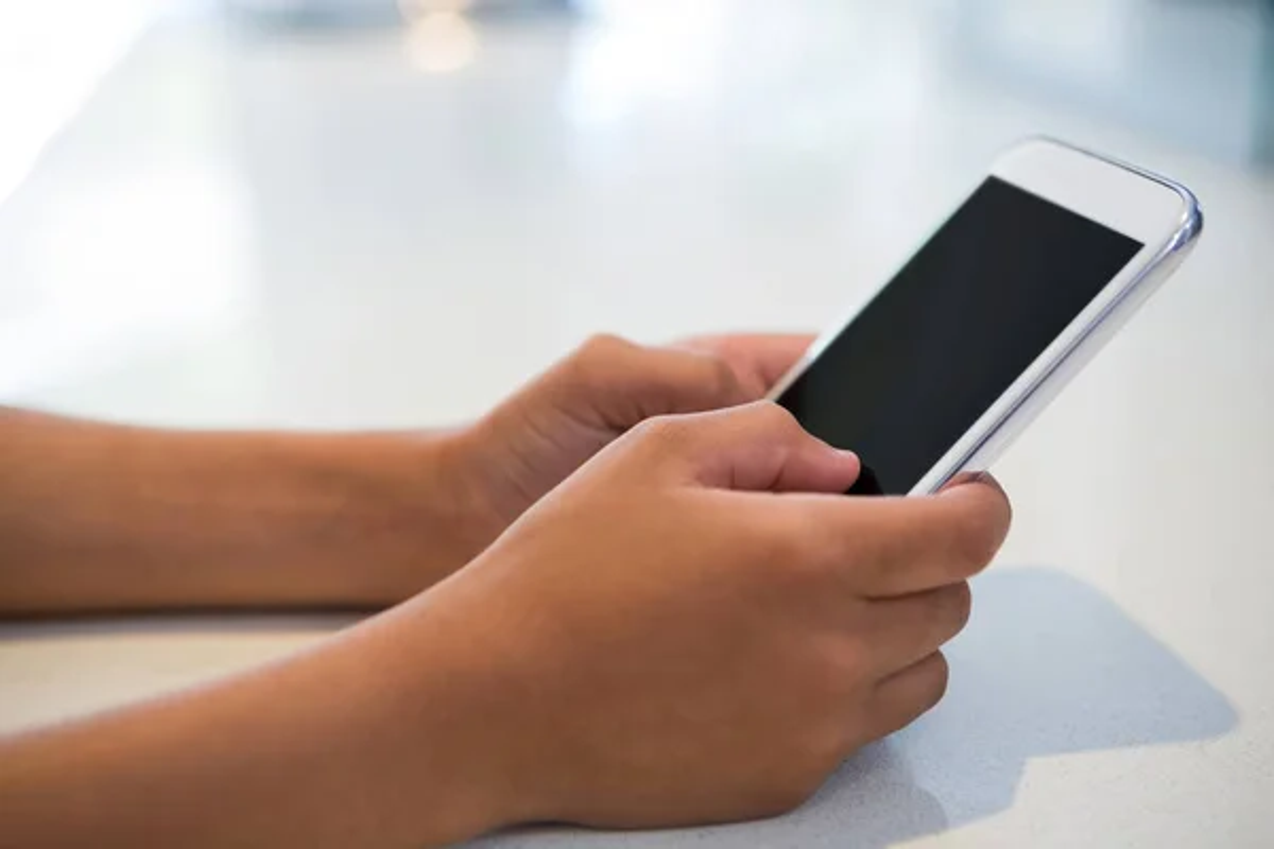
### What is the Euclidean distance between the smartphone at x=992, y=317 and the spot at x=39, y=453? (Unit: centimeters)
Roughly 21.4 cm.

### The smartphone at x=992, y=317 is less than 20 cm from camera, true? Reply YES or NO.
NO.

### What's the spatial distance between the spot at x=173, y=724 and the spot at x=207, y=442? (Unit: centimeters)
Roughly 12.5 cm.

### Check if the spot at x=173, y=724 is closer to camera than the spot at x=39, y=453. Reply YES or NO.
YES.

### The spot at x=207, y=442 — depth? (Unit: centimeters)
Roughly 50.1 cm.

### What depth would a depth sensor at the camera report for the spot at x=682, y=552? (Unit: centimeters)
Roughly 39.5 cm.

